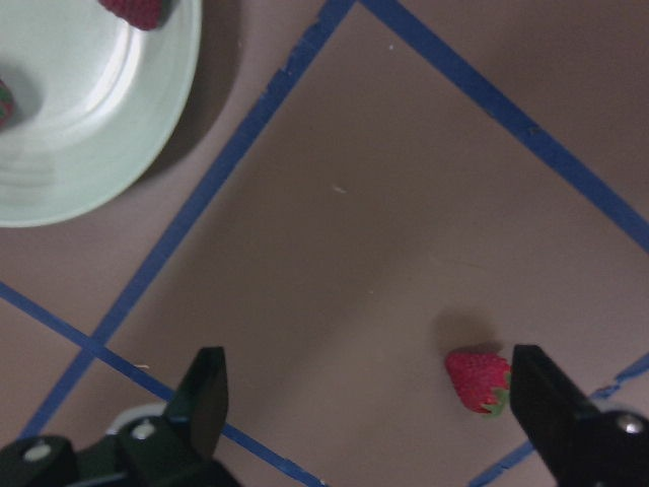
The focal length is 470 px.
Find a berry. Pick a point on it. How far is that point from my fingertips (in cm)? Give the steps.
Where the fingertips would meet: at (366, 357), depth ≈ 15.9 cm
Berry: at (478, 379), depth ≈ 23.4 cm
Forward = object depth - fingertip depth = 23.4 - 15.9 = 7.5 cm
Right of the fingertips ≈ 6.0 cm
Down from the fingertips ≈ 2.9 cm
Straight-line distance = √(forward² + right² + down²) = √(7.5² + 6.0² + 2.9²) = 10.0 cm
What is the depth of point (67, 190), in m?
0.216
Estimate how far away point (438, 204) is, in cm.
22.4
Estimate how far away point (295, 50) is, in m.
0.203
